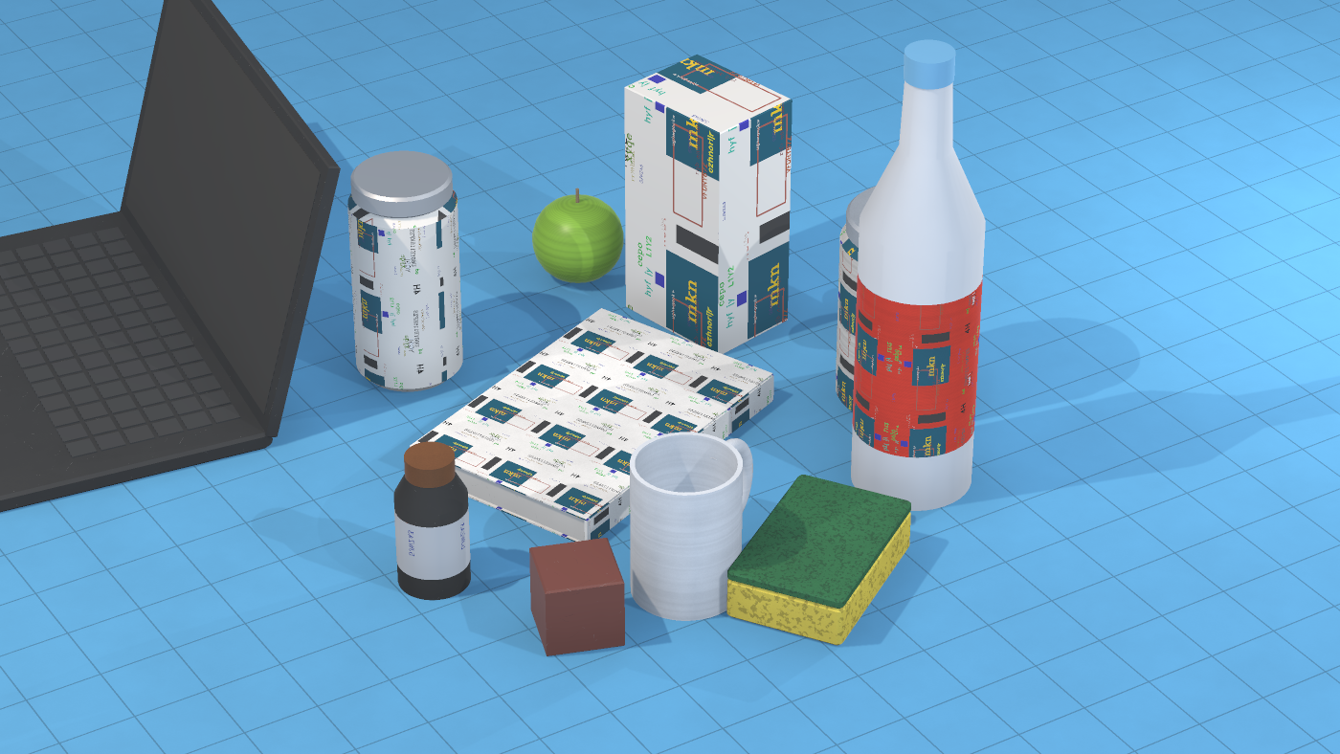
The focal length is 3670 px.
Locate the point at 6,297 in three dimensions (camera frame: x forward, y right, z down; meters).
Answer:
(2.467, -0.446, -0.054)

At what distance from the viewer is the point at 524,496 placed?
89.06 inches

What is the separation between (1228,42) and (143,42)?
830mm

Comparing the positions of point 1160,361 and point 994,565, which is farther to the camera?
point 1160,361

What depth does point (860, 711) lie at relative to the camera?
2110 mm

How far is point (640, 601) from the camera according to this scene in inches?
86.29

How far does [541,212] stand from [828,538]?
0.407 meters

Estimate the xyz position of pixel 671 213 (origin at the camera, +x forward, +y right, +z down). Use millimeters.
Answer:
(2405, 1, -107)

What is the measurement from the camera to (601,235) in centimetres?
247.6

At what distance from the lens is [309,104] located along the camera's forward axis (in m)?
2.722

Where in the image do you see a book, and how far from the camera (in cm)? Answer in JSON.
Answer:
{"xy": [592, 421], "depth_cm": 232.6}

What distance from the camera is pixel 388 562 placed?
2233 millimetres

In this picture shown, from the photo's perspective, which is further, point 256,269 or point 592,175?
point 592,175

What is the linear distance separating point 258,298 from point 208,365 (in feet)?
0.263

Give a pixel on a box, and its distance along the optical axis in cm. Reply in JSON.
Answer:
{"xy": [707, 203], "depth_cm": 237.3}

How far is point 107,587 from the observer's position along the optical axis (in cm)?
221.0

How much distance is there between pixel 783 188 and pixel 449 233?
227mm

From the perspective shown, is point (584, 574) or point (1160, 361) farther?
point (1160, 361)

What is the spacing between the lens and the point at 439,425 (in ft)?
7.619
